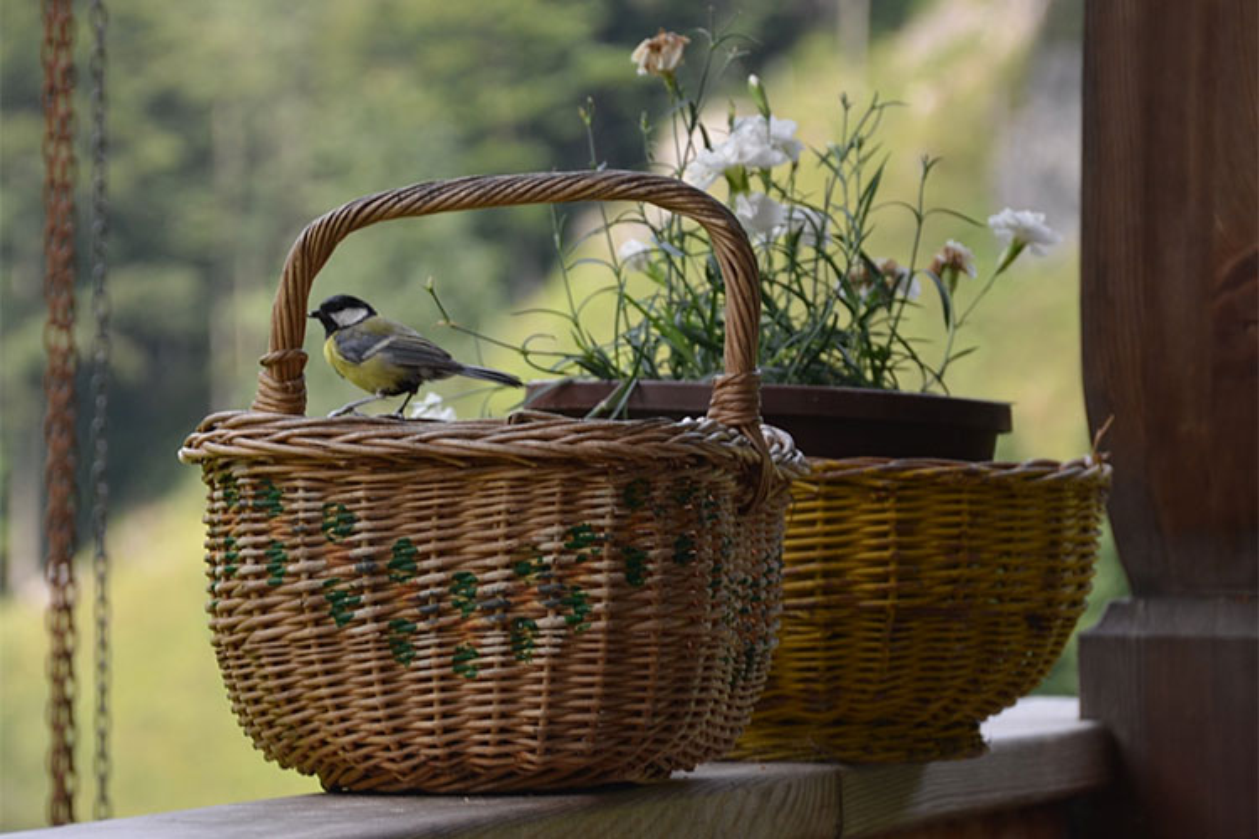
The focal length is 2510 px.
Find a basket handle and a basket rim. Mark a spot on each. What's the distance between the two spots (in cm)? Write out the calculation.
Basket handle: at (511, 195), depth ≈ 147.4 cm
Basket rim: at (482, 442), depth ≈ 138.5 cm
Gap in the image plane ≈ 14.5 cm
Depth gap = 147.4 − 138.5 = 8.9 cm
Total distance = √(gap in the image plane² + depth gap²) = √(14.5² + 8.9²) = 17.0 cm
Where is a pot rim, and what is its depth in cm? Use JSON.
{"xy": [783, 400], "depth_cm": 172.0}
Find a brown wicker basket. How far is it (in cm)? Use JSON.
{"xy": [492, 554], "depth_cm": 139.9}
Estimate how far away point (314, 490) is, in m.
1.411
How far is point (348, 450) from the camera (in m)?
1.388
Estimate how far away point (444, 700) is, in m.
1.411
